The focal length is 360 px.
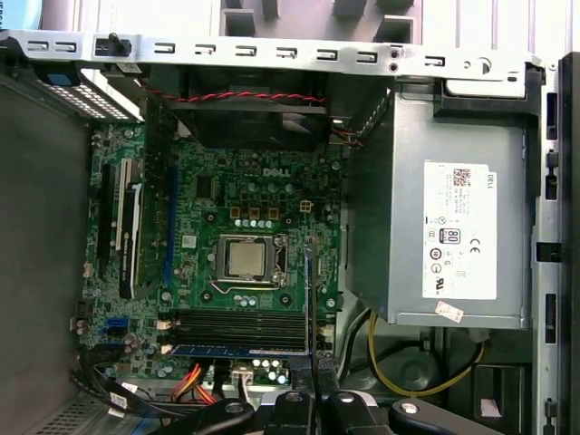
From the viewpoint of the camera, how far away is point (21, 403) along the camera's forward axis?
10.65 inches

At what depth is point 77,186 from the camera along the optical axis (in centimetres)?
33.2

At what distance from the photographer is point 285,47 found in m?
0.193

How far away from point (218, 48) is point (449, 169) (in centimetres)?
14.6

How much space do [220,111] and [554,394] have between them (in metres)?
0.248

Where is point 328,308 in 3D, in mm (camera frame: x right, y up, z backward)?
(38, -83, -342)

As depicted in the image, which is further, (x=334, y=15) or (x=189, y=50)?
(x=334, y=15)

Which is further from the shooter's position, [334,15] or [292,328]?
[334,15]

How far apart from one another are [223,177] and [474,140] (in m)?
0.221

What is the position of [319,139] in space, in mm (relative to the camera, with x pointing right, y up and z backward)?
(24, 63, -274)

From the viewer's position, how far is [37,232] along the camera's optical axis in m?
0.282

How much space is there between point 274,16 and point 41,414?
0.419 metres

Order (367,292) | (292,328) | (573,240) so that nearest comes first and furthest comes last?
(573,240)
(367,292)
(292,328)

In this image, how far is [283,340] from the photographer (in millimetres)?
334

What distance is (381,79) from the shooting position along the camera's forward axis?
0.203 m

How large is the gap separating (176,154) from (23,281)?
0.538ft

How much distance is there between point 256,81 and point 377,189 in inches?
4.10

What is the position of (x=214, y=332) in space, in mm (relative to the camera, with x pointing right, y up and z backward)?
(-69, -104, -337)

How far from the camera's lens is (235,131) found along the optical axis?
0.258 m

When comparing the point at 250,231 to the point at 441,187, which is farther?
the point at 250,231

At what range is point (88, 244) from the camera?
1.123 ft

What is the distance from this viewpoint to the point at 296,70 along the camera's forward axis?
196 millimetres

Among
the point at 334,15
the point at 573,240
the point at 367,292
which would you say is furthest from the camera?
the point at 334,15
